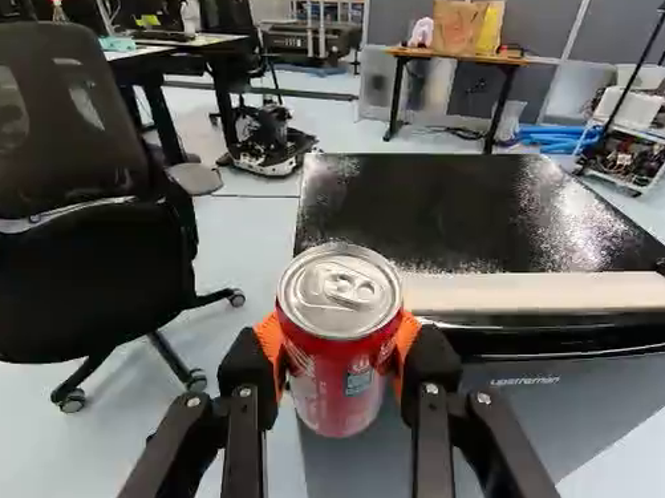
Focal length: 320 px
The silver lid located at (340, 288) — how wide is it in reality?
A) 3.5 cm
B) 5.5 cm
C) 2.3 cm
B)
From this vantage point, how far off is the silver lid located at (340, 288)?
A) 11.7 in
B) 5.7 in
B)
